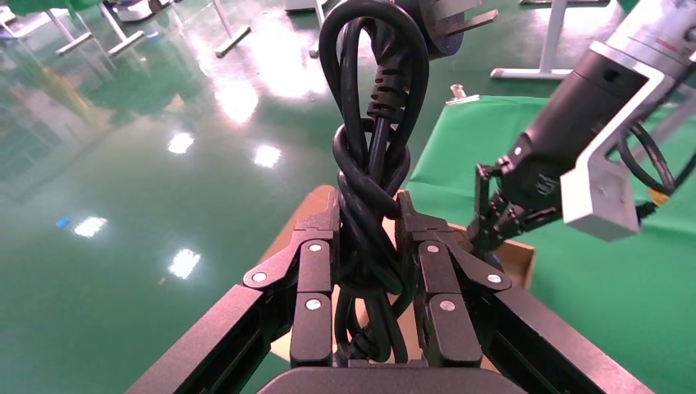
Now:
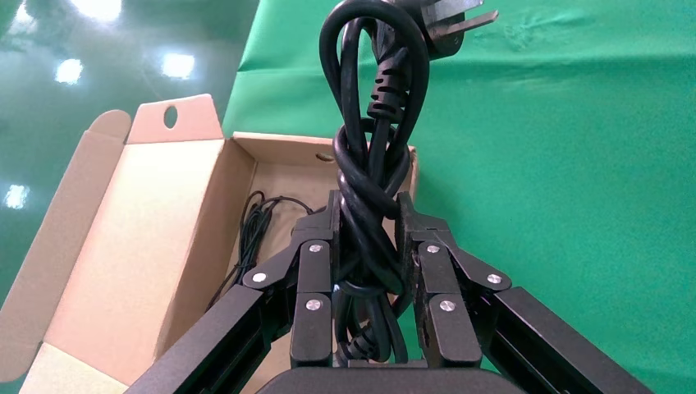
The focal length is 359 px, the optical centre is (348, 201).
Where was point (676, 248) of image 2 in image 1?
out of view
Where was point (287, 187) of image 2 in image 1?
hidden
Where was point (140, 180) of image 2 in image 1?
hidden
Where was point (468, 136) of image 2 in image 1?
[562, 252]
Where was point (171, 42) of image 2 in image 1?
hidden
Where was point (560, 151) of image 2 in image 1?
[624, 274]
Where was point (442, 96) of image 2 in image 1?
[546, 225]
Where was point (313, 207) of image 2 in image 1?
hidden
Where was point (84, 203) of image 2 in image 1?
hidden
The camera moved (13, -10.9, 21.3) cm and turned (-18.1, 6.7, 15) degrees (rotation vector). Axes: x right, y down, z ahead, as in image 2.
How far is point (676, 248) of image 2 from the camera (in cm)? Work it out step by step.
Match in image 1: out of view, so can't triangulate
Depth ≈ 27.0 cm
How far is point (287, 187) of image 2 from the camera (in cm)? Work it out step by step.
Match in image 1: hidden, so can't triangulate
Depth ≈ 35.3 cm
